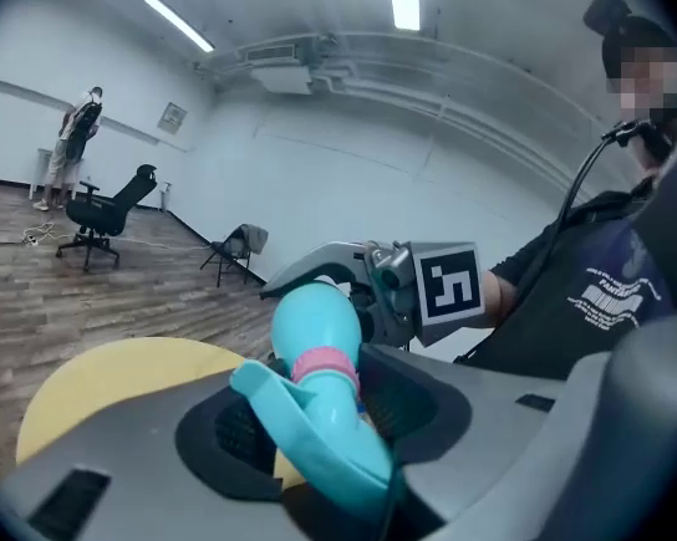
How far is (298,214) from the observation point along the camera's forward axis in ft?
8.160

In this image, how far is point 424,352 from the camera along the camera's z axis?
2224mm

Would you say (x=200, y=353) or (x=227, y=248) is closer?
(x=200, y=353)

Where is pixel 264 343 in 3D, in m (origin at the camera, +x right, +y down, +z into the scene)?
(-0.704, 0.721, 1.689)

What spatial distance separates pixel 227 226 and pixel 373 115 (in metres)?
2.886

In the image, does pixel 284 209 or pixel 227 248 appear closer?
pixel 227 248

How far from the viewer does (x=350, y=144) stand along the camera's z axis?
7.321 ft

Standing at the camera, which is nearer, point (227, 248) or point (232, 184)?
point (227, 248)

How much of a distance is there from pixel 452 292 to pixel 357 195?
2.338m

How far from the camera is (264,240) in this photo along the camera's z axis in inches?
86.34

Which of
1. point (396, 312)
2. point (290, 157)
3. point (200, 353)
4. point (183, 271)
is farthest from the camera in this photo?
point (290, 157)

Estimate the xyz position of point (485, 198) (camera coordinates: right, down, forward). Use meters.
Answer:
(1.816, -0.842, 1.893)

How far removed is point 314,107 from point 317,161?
993 mm

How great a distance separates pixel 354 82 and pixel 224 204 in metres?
2.716

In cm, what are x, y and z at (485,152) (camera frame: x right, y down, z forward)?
(192.0, -146.0, 181.1)

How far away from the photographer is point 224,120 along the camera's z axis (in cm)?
271.4

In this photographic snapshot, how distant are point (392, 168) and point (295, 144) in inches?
58.46

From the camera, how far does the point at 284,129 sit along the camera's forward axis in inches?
96.02

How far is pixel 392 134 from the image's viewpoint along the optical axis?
2083 millimetres

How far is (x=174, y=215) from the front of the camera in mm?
3200

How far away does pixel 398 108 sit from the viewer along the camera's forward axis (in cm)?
201.3

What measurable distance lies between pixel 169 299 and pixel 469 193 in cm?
346.4

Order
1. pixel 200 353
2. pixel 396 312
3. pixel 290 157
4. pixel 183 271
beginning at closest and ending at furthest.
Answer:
pixel 396 312 < pixel 200 353 < pixel 183 271 < pixel 290 157
